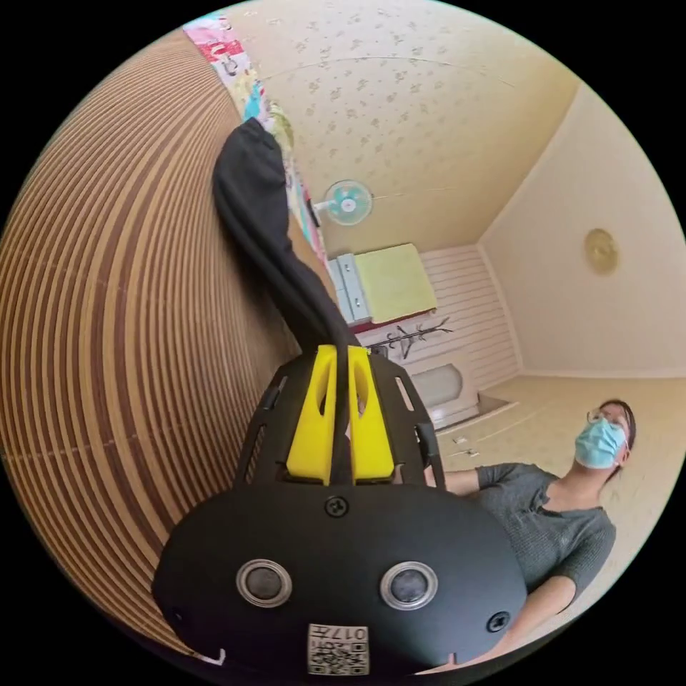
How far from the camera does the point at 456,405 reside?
2479 mm

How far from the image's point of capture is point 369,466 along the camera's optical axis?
6.3 centimetres

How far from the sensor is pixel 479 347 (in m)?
2.499

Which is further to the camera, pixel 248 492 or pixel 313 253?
pixel 313 253

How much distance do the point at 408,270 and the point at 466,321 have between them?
111.7 cm

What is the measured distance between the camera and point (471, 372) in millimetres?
2486

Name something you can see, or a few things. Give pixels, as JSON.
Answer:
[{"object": "black pants", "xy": [266, 236]}]

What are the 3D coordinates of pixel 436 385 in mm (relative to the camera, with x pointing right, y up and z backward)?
(1192, -466, -2511)

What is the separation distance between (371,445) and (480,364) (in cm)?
306.9

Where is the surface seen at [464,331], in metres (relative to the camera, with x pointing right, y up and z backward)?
(1.633, 0.259, -2.524)

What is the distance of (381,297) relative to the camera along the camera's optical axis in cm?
228.3

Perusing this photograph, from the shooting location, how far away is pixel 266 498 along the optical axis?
46 mm

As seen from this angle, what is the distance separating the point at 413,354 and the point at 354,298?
1060 mm

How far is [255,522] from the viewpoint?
40 millimetres

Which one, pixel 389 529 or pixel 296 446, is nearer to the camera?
pixel 389 529

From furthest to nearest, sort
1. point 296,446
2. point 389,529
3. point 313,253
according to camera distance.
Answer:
point 313,253, point 296,446, point 389,529

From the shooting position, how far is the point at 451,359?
8.240ft

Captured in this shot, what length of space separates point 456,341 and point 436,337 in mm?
308
